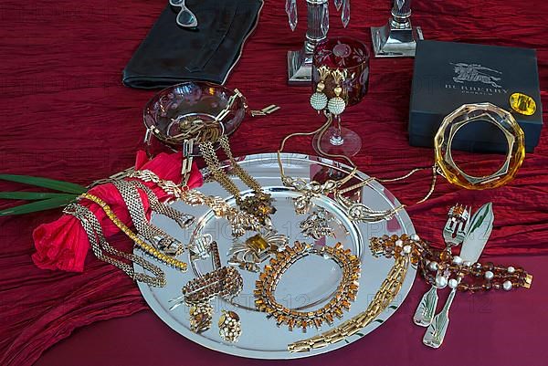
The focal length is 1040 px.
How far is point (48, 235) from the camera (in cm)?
129.1
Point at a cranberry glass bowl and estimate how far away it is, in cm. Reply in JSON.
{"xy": [190, 109], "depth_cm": 144.5}
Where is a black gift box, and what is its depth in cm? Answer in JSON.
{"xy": [471, 85], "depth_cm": 138.1}
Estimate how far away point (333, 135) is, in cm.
142.3
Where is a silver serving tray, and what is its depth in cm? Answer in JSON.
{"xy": [298, 277], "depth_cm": 126.4}
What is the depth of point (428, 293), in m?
1.228
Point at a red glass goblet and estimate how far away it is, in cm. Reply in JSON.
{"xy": [350, 88], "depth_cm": 135.8}
